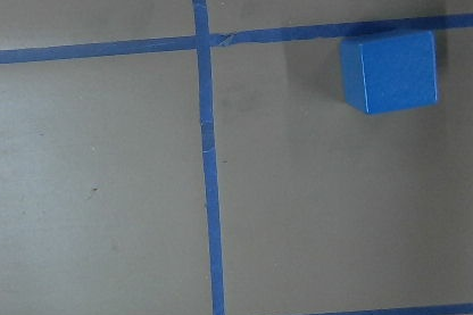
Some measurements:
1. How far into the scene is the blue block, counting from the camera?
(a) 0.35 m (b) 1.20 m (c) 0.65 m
(a) 0.35 m
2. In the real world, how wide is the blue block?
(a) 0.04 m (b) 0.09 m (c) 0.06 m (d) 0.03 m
(c) 0.06 m
